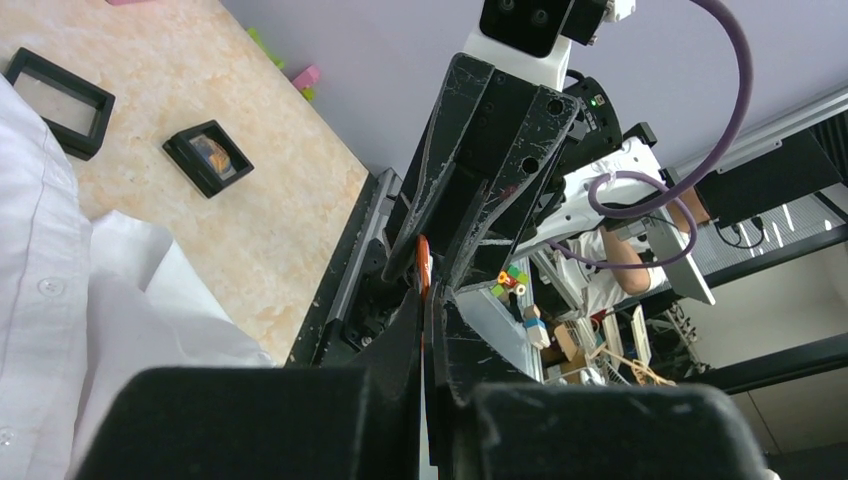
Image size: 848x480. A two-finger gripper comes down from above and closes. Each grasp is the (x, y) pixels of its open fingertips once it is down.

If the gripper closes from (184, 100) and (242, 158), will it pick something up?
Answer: No

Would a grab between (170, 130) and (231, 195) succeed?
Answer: Yes

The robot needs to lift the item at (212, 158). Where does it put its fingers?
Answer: [[179, 126], [236, 192]]

